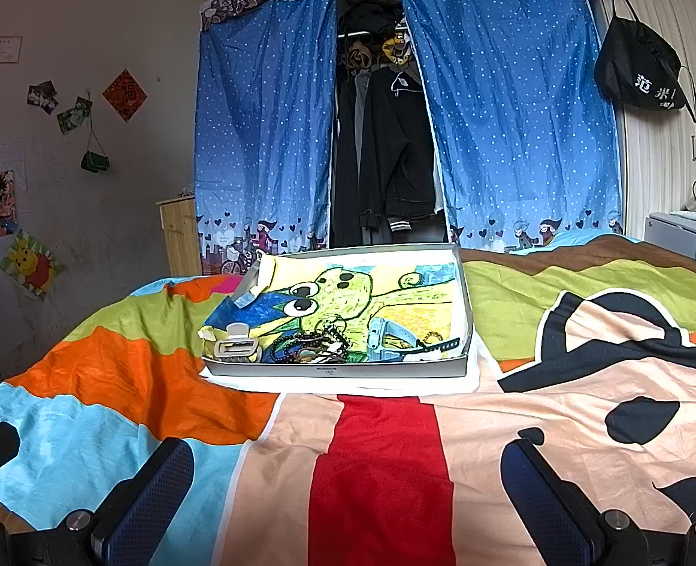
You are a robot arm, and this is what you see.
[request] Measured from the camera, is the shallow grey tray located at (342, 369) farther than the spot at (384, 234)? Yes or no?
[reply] no
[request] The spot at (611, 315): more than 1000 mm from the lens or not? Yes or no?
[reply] no
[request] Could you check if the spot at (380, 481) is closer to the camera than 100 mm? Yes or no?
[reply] no
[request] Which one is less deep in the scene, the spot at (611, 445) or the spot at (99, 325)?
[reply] spot at (611, 445)
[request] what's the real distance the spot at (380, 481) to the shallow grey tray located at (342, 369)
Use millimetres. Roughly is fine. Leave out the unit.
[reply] 169
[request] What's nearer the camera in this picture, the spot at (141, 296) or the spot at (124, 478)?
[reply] spot at (124, 478)
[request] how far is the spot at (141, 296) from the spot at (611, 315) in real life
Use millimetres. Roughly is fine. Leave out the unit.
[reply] 901
